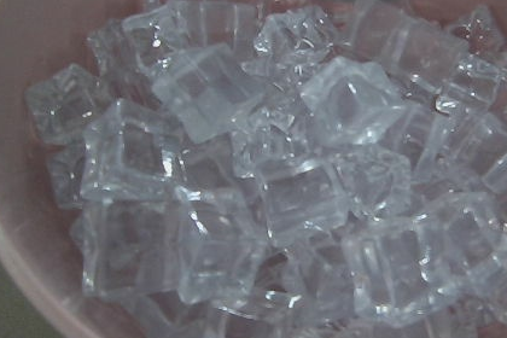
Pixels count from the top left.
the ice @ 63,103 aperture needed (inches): 0.9
